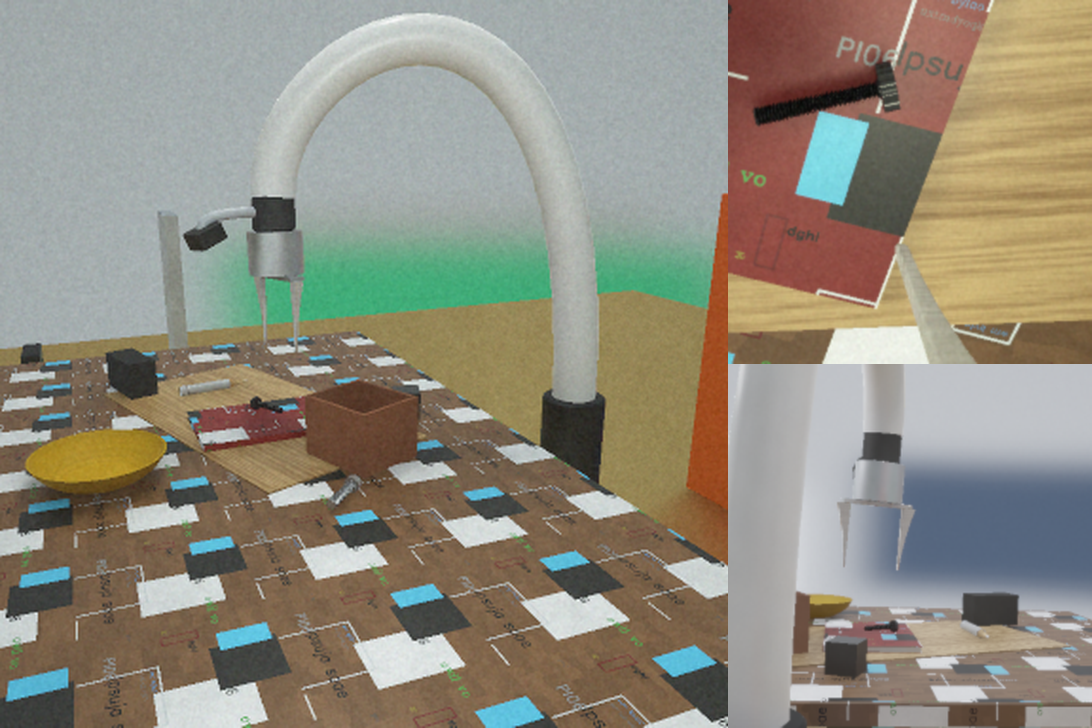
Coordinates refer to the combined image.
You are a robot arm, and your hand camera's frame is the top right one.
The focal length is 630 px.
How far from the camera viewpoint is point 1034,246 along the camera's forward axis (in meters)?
0.31

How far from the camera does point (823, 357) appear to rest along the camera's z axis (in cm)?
32.3

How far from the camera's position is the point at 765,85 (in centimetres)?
24.6

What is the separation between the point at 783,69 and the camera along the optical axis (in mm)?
245

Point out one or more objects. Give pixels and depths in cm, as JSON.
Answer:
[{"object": "bolt", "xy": [835, 99], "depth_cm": 24.1}, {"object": "book", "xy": [791, 1], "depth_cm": 23.4}]
